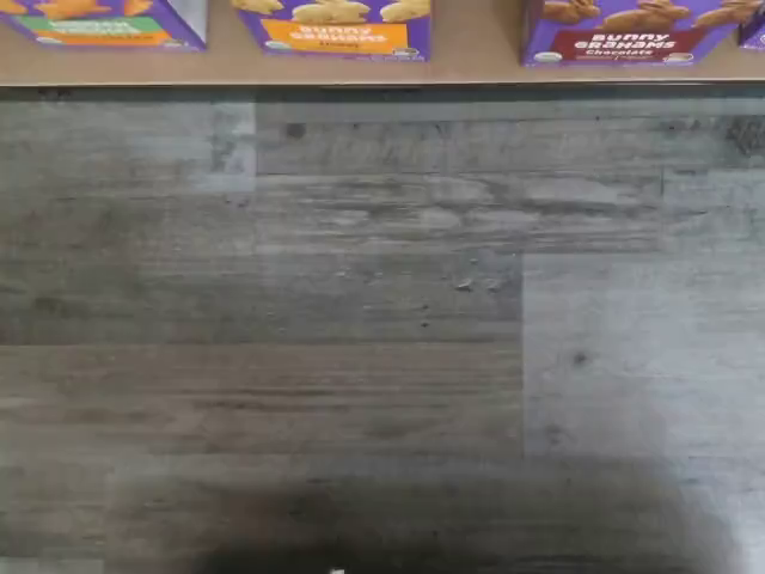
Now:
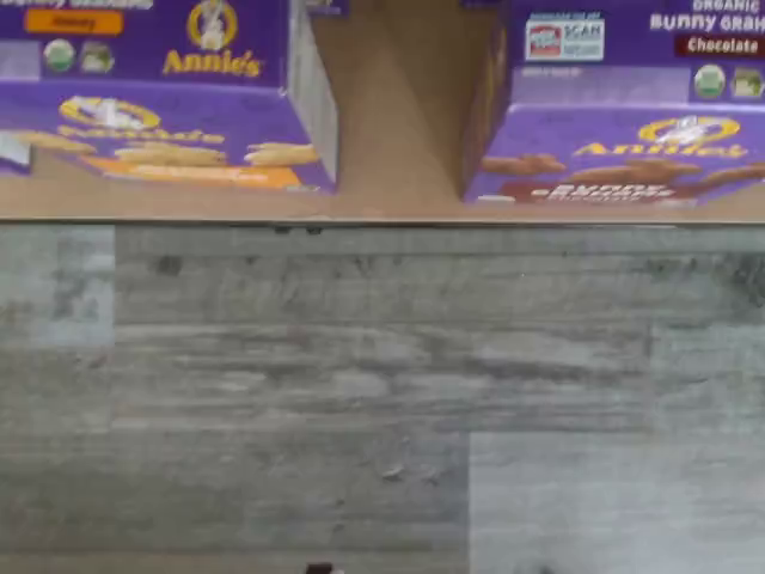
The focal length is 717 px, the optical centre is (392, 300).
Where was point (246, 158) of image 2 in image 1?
[381, 12]
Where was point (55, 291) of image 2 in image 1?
[211, 150]
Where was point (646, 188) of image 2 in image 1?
[655, 37]
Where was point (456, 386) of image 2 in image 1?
[512, 220]
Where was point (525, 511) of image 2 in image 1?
[565, 312]
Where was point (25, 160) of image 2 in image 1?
[205, 39]
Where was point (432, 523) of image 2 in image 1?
[494, 322]
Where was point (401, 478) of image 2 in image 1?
[471, 289]
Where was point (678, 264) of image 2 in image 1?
[684, 125]
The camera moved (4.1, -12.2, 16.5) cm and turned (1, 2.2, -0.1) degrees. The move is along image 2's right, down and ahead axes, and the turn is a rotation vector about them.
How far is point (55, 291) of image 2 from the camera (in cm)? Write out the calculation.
In image 1: (211, 150)
Lens distortion: small
Corrected for the turn = (211, 150) rotated by (-1, -2.2, 0.1) degrees = (182, 161)
Parallax in y = 161 − 291 = -130 px
Pixels from centre = 161 − 300 = -139 px
Depth = (focal length × move down − pixels from centre × move ahead) ÷ parallax = (717 × (-12.2) − (-139) × 16.5) ÷ (-130) = (-8747.4 − (-2293.5)) ÷ (-130) = -6453.9 ÷ (-130) = 49.6 cm
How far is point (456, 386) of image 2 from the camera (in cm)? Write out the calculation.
In image 1: (512, 220)
Lens distortion: small
Corrected for the turn = (512, 220) rotated by (-1, -2.2, 0.1) degrees = (484, 233)
Parallax in y = 233 − 386 = -153 px
Pixels from centre = 233 − 300 = -67 px
Depth = (focal length × move down − pixels from centre × move ahead) ÷ parallax = (717 × (-12.2) − (-67) × 16.5) ÷ (-153) = (-8747.4 − (-1105.5)) ÷ (-153) = -7641.9 ÷ (-153) = 49.9 cm
